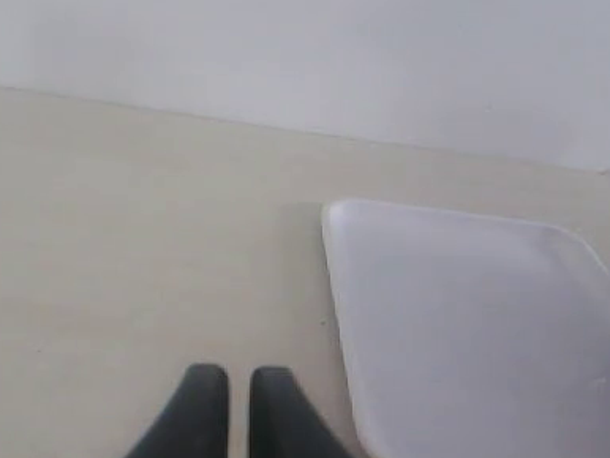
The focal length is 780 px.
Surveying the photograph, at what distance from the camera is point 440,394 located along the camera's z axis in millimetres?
411

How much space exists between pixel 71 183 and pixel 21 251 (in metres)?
0.09

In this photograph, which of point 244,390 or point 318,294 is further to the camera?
point 318,294

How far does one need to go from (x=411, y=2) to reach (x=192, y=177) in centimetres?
23.2

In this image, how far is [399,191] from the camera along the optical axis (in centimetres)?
61.8

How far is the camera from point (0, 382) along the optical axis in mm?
359

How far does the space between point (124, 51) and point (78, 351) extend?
0.33m

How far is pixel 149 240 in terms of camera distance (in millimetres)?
486

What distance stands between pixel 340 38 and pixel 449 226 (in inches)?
7.46

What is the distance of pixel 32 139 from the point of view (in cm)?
57.6

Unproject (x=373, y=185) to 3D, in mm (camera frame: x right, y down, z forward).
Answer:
(54, -34, 621)

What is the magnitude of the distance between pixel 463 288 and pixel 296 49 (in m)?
0.26

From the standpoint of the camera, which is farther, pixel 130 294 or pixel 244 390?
pixel 130 294

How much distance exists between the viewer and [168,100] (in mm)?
669

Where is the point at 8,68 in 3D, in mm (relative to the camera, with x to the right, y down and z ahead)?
(-248, -134, 640)

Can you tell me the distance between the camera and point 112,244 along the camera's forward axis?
475 millimetres

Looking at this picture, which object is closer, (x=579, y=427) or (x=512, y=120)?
(x=579, y=427)

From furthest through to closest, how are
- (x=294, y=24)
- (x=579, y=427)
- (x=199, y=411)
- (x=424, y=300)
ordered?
1. (x=294, y=24)
2. (x=424, y=300)
3. (x=579, y=427)
4. (x=199, y=411)

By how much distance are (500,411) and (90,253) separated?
0.25 metres

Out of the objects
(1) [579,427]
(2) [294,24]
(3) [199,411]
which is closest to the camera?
(3) [199,411]

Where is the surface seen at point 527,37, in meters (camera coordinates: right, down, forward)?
(0.181, -0.158, 0.660)

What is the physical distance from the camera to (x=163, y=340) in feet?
1.33

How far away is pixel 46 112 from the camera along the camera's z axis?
24.47 inches
